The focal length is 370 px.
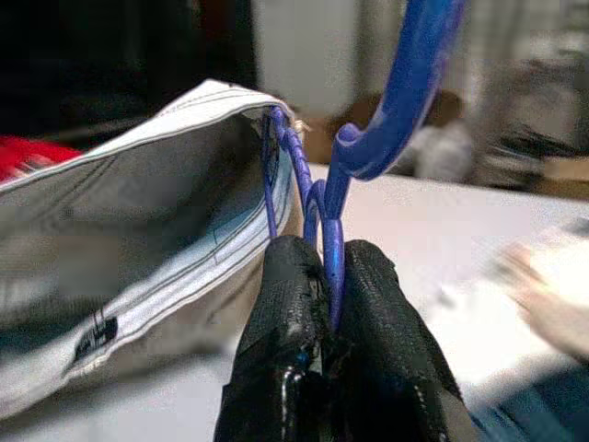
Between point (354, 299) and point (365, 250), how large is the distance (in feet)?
0.05

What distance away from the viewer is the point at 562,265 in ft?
0.82

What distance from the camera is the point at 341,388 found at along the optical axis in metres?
0.06

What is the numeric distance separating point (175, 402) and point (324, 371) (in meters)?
0.23

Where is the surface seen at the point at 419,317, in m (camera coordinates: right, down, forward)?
(0.024, 0.019, 0.070)

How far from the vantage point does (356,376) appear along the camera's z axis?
6.3cm

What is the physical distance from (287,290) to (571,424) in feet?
0.70

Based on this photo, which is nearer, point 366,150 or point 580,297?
point 366,150

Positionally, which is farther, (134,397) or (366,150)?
(134,397)

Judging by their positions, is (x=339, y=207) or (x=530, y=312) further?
(x=530, y=312)

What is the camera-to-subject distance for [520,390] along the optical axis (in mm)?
210

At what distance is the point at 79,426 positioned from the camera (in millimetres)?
254

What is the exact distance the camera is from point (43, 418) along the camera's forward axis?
0.26 metres

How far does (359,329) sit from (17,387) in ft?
0.97

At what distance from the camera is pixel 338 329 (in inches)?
2.95

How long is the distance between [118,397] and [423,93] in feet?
0.98

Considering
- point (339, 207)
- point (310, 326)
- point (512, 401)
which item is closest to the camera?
point (310, 326)

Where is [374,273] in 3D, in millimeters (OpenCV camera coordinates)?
(16, 12, 76)

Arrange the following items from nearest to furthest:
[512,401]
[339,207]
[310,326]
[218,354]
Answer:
[310,326] < [339,207] < [512,401] < [218,354]

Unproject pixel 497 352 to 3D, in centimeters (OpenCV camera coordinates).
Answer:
(12.2, 8.1, 22.1)

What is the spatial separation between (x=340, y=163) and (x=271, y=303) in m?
0.03

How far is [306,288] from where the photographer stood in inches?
2.76

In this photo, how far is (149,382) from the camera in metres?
0.27
